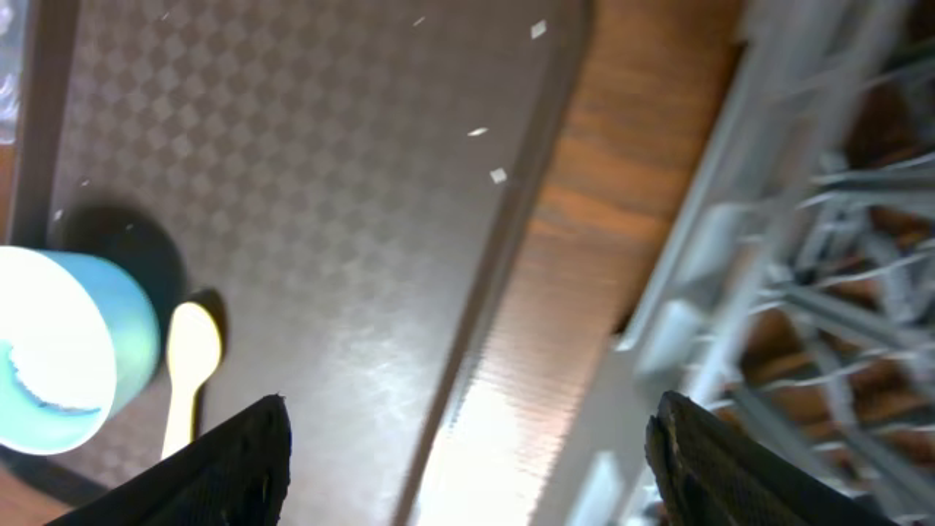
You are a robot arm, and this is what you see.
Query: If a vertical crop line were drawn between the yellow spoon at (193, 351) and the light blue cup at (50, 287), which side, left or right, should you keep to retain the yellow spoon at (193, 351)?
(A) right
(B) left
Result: A
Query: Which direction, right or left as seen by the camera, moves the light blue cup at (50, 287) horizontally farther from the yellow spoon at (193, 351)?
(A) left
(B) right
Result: A
